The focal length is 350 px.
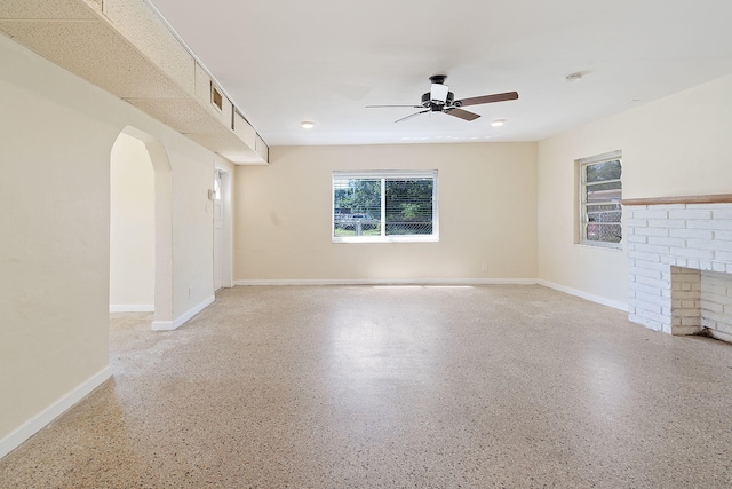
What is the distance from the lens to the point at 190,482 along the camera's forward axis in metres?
1.51

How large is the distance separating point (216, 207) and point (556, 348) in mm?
5144

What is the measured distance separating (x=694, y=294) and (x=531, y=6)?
10.6 ft

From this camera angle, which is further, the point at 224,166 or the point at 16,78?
the point at 224,166

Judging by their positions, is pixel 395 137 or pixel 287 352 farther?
pixel 395 137

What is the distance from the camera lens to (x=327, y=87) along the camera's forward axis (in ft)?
11.5

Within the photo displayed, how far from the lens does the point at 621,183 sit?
14.6 feet

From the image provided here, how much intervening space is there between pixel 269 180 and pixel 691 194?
570 centimetres

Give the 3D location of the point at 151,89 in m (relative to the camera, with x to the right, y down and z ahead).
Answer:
(-1.53, -1.10, 2.52)

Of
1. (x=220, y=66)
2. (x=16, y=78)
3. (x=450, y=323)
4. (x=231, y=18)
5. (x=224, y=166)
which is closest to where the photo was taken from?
(x=16, y=78)

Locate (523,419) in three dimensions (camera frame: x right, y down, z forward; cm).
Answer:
(88, 98, 197)

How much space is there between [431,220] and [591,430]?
472 centimetres

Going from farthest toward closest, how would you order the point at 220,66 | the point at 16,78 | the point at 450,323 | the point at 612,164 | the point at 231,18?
the point at 612,164 > the point at 450,323 > the point at 220,66 > the point at 231,18 > the point at 16,78

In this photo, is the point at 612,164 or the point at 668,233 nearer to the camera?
the point at 668,233

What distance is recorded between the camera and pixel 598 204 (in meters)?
4.93

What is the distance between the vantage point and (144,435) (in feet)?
6.06

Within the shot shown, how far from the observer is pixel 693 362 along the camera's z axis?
9.11 ft

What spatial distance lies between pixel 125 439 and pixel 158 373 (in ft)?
2.75

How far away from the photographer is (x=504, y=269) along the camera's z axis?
20.6 feet

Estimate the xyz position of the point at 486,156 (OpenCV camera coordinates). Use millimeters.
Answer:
(2125, -1551, 6223)

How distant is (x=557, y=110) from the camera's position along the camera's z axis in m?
4.32

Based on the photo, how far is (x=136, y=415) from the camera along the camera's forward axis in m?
2.05

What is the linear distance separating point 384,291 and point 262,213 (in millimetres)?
2586
